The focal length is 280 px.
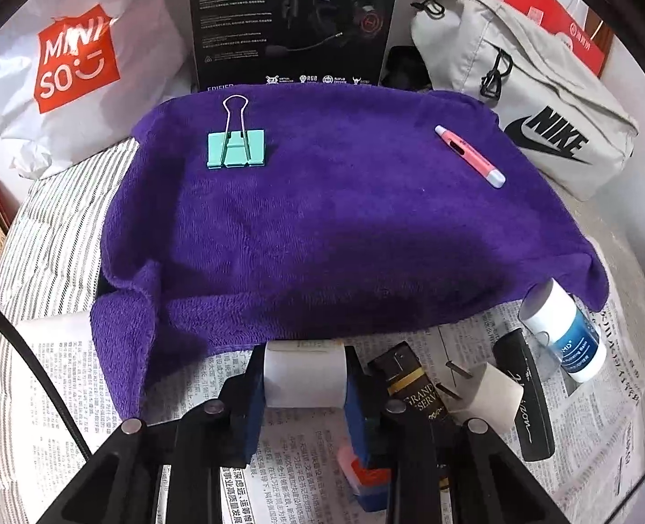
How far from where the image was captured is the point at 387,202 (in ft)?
0.590

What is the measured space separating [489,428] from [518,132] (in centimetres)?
33.3

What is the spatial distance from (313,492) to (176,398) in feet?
0.252

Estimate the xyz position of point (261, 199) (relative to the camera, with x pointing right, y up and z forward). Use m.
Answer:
(-0.038, 0.040, 0.169)

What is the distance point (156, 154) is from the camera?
0.514 ft

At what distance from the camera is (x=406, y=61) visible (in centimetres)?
31.3

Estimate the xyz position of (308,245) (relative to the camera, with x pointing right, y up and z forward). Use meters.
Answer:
(-0.008, 0.009, 0.153)

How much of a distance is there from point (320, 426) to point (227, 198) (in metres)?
0.141

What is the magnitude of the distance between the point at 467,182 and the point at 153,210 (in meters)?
0.238

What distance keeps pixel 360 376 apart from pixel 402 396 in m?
0.037

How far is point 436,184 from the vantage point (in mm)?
200

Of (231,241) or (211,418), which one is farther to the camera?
(231,241)

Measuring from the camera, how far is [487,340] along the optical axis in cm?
13.9

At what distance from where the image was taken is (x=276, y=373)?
93 mm

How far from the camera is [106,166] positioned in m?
0.191

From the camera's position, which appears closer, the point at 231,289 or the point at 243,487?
the point at 243,487

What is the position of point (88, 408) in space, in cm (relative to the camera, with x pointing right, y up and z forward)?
(-12.0, -7.4, 8.9)

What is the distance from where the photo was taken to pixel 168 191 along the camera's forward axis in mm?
159

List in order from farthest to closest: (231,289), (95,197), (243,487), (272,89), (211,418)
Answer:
(272,89), (95,197), (231,289), (243,487), (211,418)

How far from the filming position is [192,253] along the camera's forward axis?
142 millimetres

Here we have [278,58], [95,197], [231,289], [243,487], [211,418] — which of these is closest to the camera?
[211,418]

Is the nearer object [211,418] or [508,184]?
[211,418]

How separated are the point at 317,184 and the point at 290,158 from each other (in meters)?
0.035
